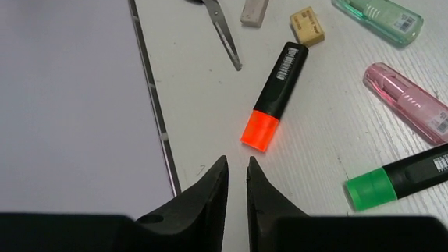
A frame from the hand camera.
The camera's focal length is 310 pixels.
How far are the tan eraser at [307, 26] and the orange highlighter at [275, 94] from each other?
~71 millimeters
Width across the tan eraser at [307, 26], please.
~24 millimeters
How far away from the viewer does the tan eraser at [307, 26] sit?
~283 millimeters
Estimate how far from the lens the orange highlighter at [275, 94] is.
~279 millimeters
How much length does the tan eraser at [307, 26] have?
~36 millimeters
